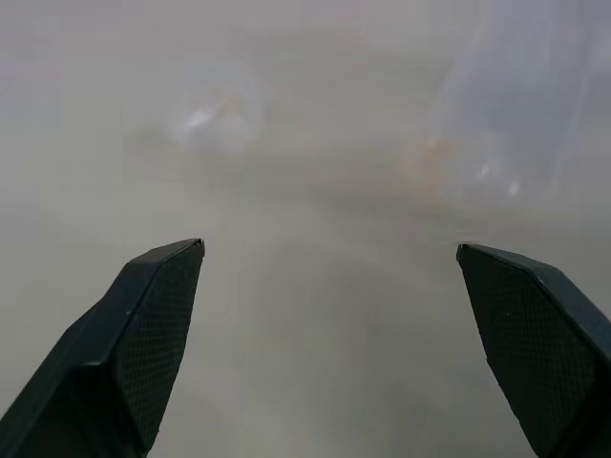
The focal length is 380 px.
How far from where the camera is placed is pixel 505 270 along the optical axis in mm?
78

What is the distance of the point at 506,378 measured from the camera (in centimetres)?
7.8

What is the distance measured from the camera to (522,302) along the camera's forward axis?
73mm

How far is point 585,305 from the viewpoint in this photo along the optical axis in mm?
64

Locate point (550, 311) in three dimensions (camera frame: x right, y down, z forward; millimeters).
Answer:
(42, 14, 65)

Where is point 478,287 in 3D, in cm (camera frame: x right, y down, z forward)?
(4.2, 1.4, 9.1)

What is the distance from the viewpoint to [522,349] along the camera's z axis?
0.240 feet

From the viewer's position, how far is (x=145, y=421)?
6.5cm

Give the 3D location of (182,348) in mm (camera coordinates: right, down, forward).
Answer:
(-28, 27, 85)

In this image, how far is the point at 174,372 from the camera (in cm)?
7.9

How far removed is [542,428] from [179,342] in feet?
0.238

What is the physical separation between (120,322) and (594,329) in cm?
7.6

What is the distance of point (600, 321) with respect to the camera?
6.2 cm

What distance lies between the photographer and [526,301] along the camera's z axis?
7.1 cm
